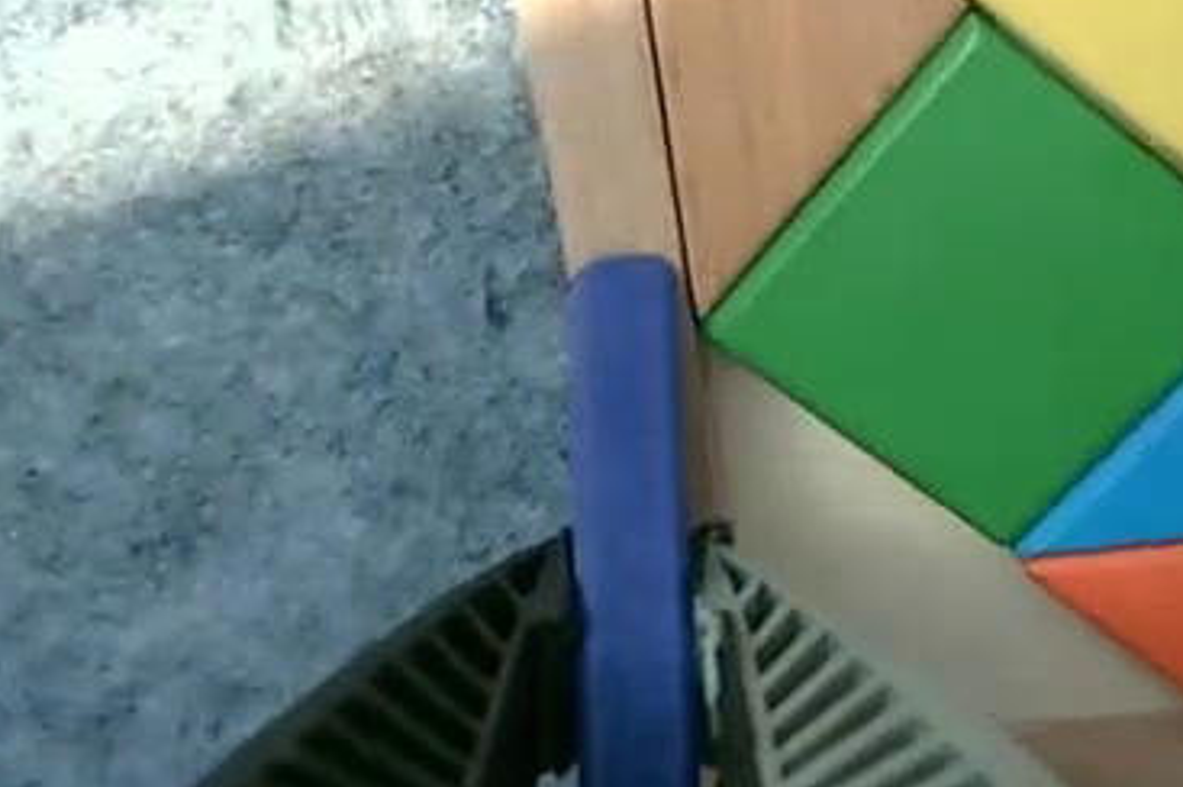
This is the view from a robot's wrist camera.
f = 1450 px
With columns numbered from the left edge, is the column shift that would bring the green square to the centre negative or positive?
Negative.

Hit the green square sideways toward the farthest side edge of the frame. Which way is that, left or right?
Left.

